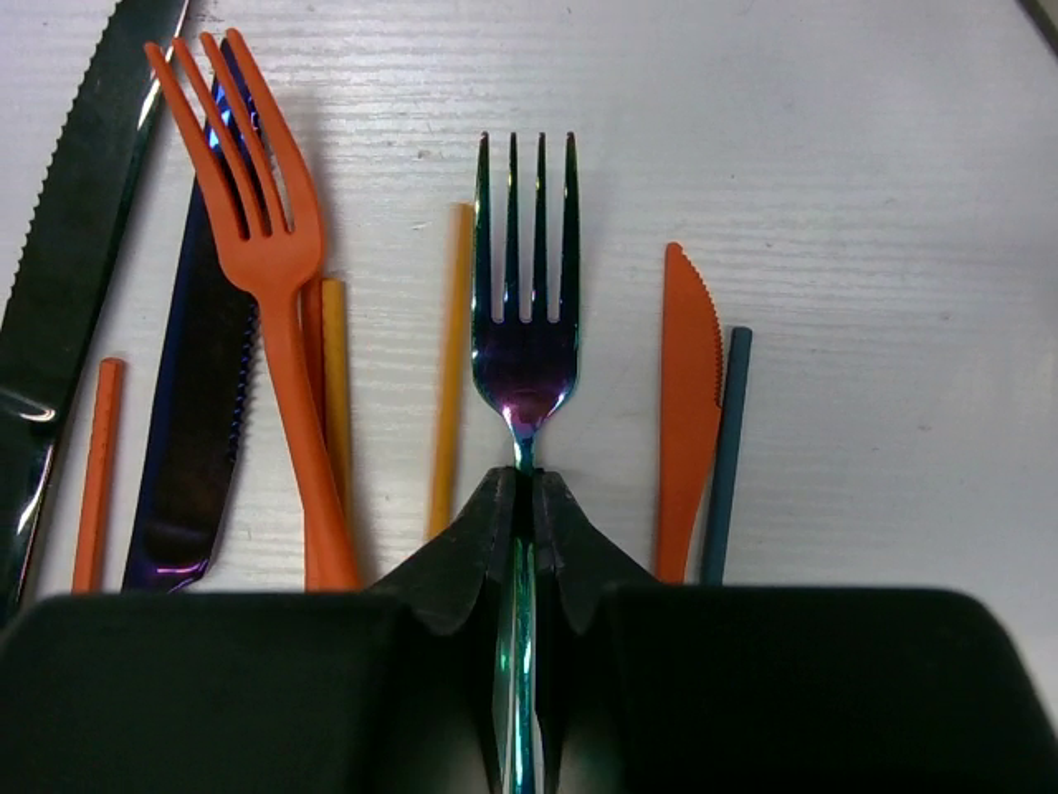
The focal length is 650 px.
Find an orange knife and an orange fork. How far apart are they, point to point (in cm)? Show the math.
Orange knife: pixel (691, 346), depth ≈ 14.5 cm
Orange fork: pixel (270, 260), depth ≈ 13.6 cm
Gap across the image ≈ 9.2 cm
Depth gap = 14.5 - 13.6 = 0.9 cm
Distance = sqrt(gap across the image^2 + depth gap^2) = sqrt(9.2^2 + 0.9^2) = 9.2 cm
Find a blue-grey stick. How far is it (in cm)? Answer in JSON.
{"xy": [718, 520], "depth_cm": 15.2}
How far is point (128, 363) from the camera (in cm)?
14.6
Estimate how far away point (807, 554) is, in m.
0.156
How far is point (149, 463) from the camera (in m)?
0.148
